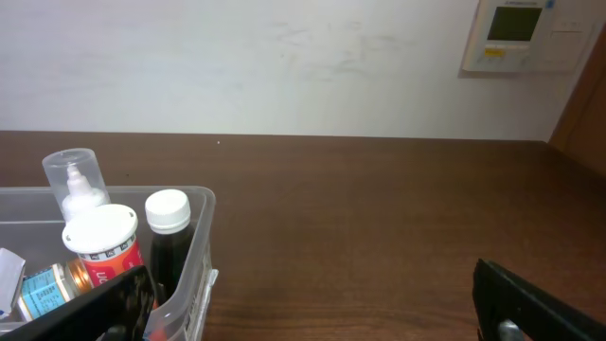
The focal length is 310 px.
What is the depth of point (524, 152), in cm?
61.8
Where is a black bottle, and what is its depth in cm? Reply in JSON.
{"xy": [167, 204], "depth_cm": 22.3}
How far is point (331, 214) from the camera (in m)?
0.411
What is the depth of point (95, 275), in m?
0.164
